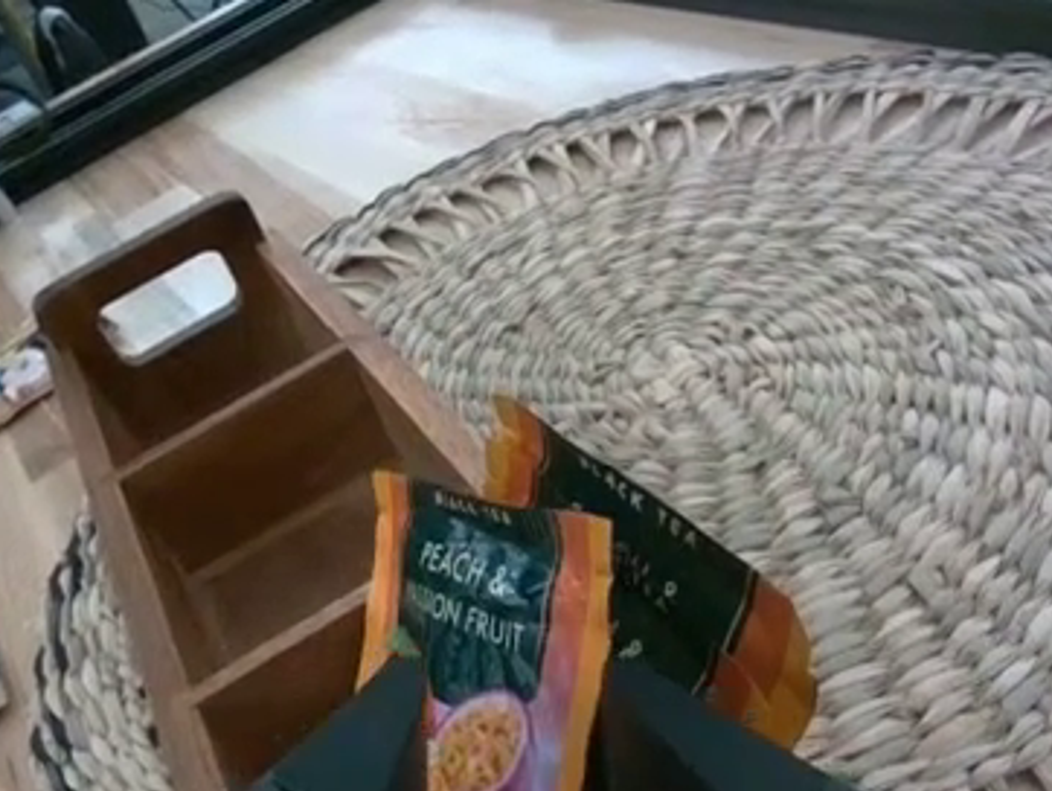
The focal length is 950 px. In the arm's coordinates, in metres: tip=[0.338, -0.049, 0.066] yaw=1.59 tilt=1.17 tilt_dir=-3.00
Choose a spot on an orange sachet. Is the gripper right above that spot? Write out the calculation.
Orange sachet: pixel (480, 699)
Spot straight below the gripper: (534, 739)
Offset right in the image: about -0.007 m
Offset up in the image: about 0.009 m
Image right, in the arm's axes = (cos(yaw), sin(yaw)) = (cos(1.59), sin(1.59)) = (-0.019, 1.000)
Image up, in the arm's axes = (-sin(yaw), cos(yaw)) = (-1.000, -0.019)
Move = offset right * image right + offset up * image up = -0.007 * (-0.019, 1.000) + 0.009 * (-1.000, -0.019) = (-0.009, -0.007) m
Goal = tip + move = (0.338, -0.049) + (-0.009, -0.007) = (0.329, -0.056) m
Distance to move = sqrt((-0.009)^2 + (-0.007)^2) = 0.011 m
Lined up (within 0.02 m)? 0.011 < 0.02, so yes
